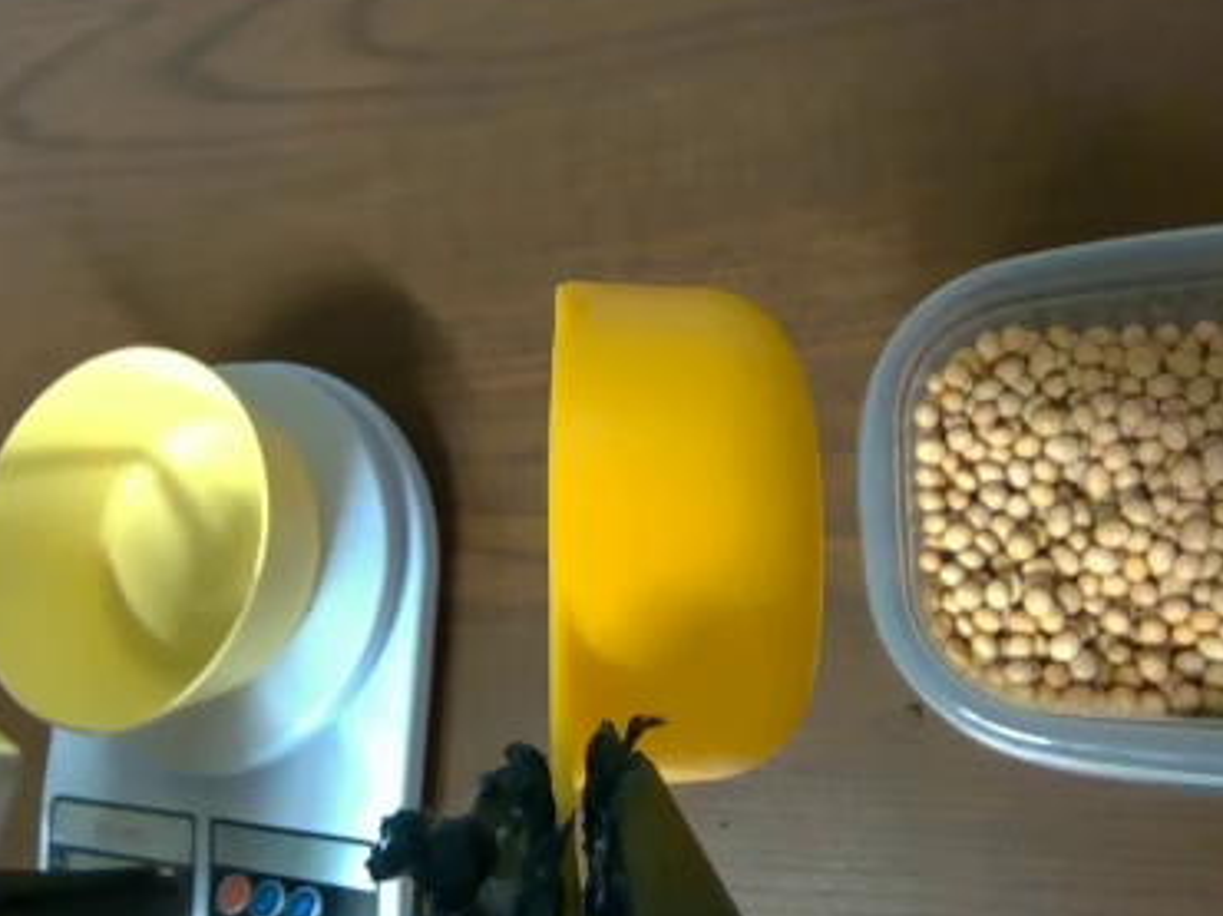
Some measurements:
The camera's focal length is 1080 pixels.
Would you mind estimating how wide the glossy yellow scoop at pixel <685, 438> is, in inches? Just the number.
1.1
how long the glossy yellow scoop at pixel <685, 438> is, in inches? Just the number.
2.1
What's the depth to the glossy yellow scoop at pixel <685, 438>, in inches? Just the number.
4.4
